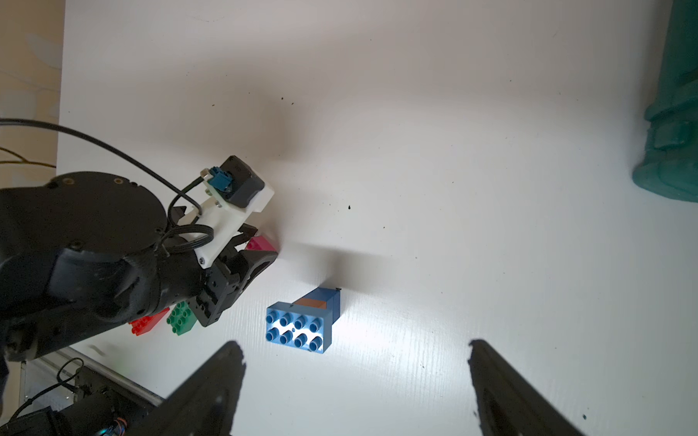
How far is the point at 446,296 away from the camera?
0.28m

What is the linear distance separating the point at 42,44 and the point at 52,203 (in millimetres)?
701

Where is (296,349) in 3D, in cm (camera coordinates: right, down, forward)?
(-6.7, 15.7, 33.6)

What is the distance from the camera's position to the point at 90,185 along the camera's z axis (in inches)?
7.18

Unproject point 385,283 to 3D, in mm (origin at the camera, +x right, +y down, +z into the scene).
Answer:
(42, 68, 295)

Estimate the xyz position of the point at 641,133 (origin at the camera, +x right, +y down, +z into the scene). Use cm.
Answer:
(24.9, -6.7, 21.9)

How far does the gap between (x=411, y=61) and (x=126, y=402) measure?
0.67 meters

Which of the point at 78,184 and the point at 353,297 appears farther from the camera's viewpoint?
the point at 353,297

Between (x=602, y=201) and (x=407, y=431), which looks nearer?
(x=602, y=201)

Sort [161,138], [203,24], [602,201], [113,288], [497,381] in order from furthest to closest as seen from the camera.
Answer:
[161,138] → [203,24] → [602,201] → [113,288] → [497,381]

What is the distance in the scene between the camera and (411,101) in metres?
0.28

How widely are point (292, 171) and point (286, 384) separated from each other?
258mm

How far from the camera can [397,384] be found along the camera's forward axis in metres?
0.29

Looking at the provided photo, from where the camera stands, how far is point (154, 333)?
0.43 meters

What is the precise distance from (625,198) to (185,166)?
51.9 cm

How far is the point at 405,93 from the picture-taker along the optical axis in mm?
283

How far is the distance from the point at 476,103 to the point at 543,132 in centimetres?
6.6

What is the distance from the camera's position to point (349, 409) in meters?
0.31

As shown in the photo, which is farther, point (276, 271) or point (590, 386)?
point (276, 271)

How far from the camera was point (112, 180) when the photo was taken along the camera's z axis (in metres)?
0.20

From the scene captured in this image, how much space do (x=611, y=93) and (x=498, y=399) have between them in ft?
0.92

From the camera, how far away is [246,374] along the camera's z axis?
1.191 feet

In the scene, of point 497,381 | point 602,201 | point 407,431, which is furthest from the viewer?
point 407,431
